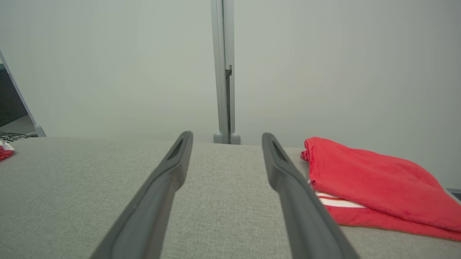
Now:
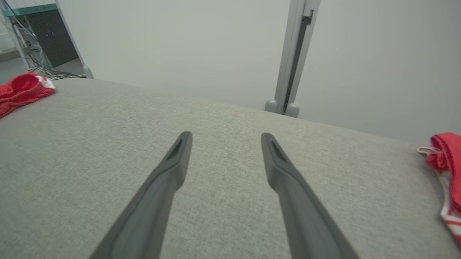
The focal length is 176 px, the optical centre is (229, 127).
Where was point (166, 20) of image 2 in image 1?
[118, 79]
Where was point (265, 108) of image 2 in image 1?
[214, 140]
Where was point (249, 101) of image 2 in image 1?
[199, 136]
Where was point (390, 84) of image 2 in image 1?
[297, 109]
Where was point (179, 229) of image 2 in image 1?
hidden
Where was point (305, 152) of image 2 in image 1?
[225, 166]
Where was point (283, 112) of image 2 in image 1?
[229, 141]
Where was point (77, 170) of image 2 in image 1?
[49, 209]
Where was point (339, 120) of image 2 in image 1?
hidden
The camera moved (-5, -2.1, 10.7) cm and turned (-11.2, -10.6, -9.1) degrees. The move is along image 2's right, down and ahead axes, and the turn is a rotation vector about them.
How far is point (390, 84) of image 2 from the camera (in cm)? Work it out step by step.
Same point in image 1: (297, 109)
Lens distortion: too large to triangulate
Depth by eye ~ 42.7 cm
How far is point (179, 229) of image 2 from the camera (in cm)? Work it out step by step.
Same point in image 1: hidden, so can't triangulate
Depth by eye ~ 14.6 cm
